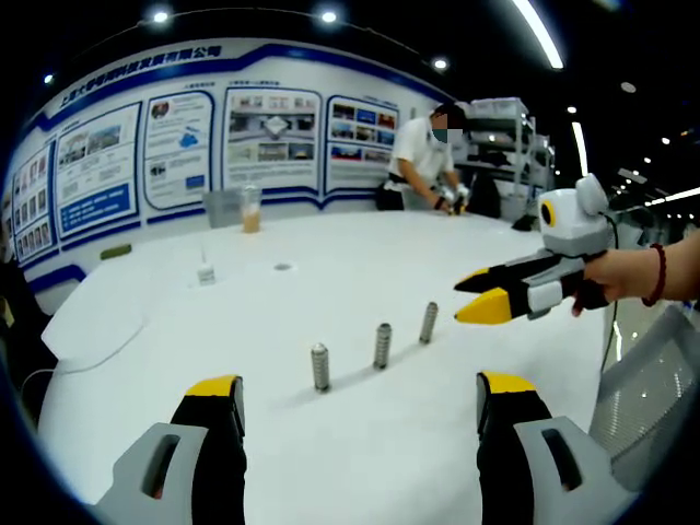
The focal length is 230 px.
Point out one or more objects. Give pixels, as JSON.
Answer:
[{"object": "red bracelet", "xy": [662, 268]}]

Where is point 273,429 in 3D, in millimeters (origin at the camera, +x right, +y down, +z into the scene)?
(-73, 144, 161)

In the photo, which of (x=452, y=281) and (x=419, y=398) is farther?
(x=452, y=281)

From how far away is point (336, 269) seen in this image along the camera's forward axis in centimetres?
50.5

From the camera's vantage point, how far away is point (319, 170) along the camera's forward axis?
219.9 cm

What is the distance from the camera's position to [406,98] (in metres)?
2.375

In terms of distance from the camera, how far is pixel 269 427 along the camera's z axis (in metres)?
0.162

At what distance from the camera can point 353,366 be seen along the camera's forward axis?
0.246m

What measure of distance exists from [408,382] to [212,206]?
1530 millimetres

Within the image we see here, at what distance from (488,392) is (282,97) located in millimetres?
2431

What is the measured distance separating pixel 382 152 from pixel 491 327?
263.8 centimetres

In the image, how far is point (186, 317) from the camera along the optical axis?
0.297 metres

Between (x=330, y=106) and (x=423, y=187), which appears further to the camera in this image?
(x=330, y=106)

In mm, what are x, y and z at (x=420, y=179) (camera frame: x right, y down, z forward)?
(415, -566, 1375)

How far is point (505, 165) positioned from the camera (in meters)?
1.756

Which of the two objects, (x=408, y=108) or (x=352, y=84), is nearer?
(x=352, y=84)

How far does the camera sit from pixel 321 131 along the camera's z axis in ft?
6.671

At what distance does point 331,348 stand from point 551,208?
0.952 ft
